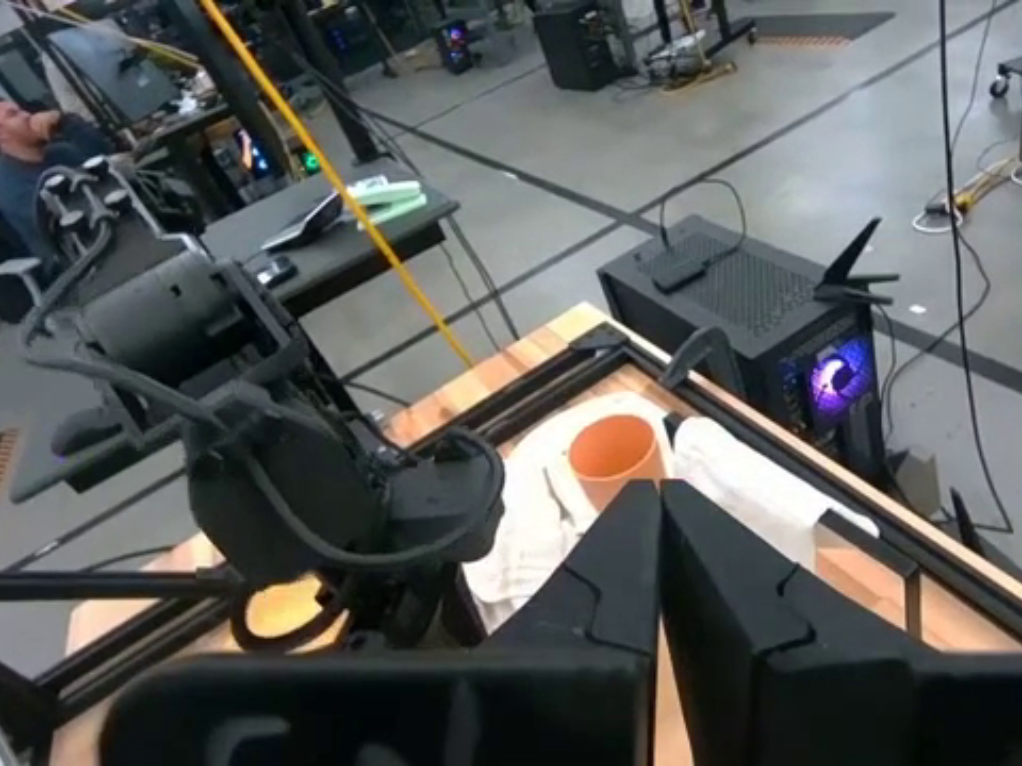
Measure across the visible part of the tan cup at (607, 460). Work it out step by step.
Actual span: about 7.3 cm
Edges: (578, 476), (654, 437)
Span in the image = sqrt((654 - 578)^2 + (476 - 437)^2) = 85 px
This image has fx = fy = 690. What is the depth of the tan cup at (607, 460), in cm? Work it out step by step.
Depth = focal length * actual span / span in the image = 690 * 7.3 / 85 = 59.3 cm
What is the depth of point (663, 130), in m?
4.105
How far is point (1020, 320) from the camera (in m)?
1.971
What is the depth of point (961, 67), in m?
3.461
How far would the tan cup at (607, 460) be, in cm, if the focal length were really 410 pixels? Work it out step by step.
Depth = focal length * actual span / span in the image = 410 * 7.3 / 85 = 35.2 cm
